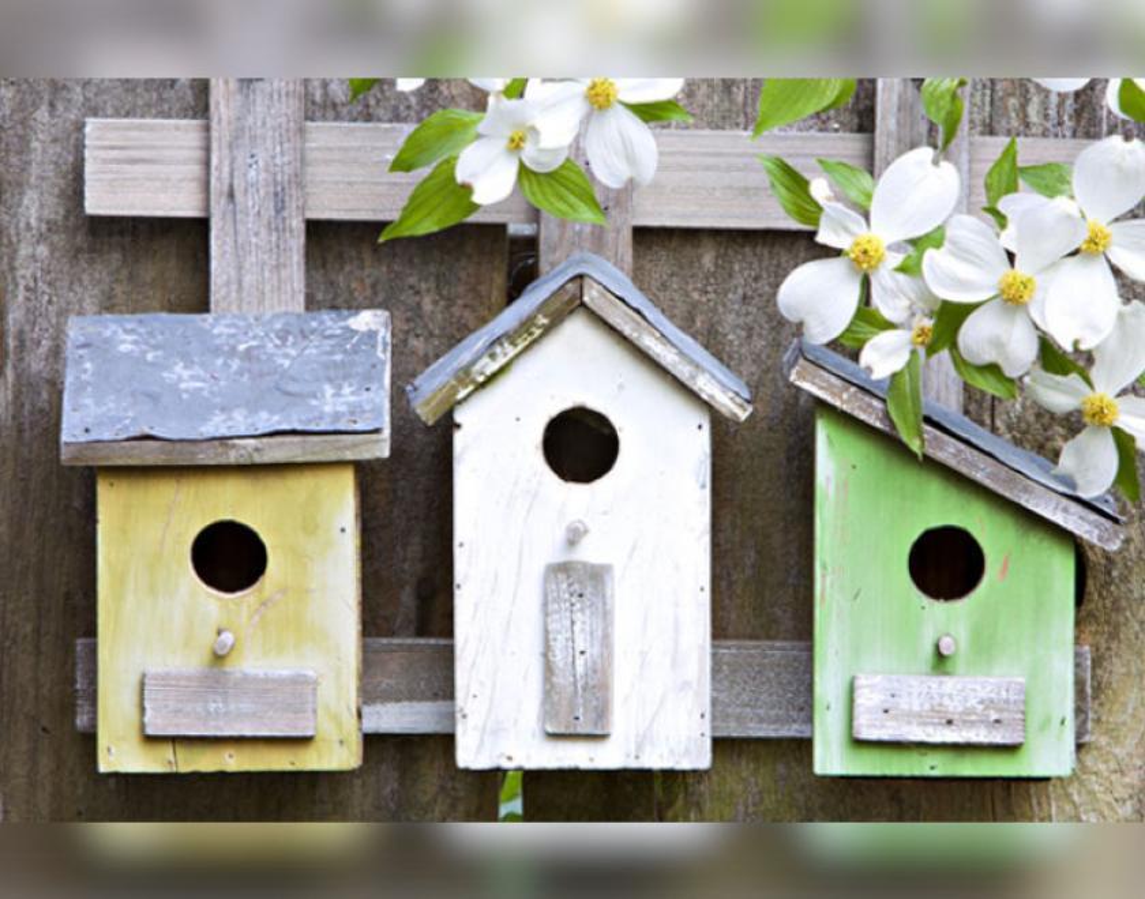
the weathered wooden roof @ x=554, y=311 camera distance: 110.2 cm.
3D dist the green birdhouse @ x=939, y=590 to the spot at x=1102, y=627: 9.0 cm.
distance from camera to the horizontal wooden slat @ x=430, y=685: 117.9 cm.
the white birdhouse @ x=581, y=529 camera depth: 110.5 cm.
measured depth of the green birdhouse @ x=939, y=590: 118.8 cm.
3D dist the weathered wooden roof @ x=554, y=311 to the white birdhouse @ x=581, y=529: 9.9 cm.
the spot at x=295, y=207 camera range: 118.4 cm.
